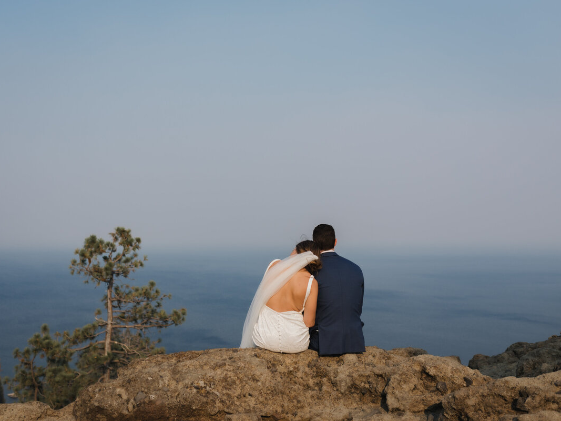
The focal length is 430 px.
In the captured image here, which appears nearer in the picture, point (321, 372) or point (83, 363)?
point (321, 372)

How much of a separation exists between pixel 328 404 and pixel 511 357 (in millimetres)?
5410

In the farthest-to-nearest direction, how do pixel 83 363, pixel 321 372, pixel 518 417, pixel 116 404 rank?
pixel 83 363
pixel 321 372
pixel 116 404
pixel 518 417

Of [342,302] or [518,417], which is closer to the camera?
[518,417]

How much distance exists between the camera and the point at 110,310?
19.0 meters

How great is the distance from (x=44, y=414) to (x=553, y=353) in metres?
7.00

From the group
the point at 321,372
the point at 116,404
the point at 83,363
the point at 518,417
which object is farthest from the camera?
the point at 83,363

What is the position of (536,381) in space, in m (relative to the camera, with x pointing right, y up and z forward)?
(2.17, -1.45, 3.63)

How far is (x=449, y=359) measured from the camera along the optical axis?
443 cm

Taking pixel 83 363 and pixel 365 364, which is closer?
pixel 365 364

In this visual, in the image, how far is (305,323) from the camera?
518cm

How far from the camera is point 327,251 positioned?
5410 mm

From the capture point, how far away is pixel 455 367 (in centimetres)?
417

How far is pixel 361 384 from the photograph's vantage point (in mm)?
4515

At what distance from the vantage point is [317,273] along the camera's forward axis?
5.20 metres

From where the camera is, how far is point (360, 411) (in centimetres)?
426

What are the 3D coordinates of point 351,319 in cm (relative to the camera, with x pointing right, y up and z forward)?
(84, -130, 507)

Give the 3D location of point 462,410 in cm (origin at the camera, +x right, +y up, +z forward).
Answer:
(152, -167, 356)

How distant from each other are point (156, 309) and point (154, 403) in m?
15.9

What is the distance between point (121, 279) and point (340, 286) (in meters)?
16.4

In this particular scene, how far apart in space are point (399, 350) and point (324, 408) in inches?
95.4

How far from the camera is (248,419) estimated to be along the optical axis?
3932 millimetres

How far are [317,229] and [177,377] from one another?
2348mm
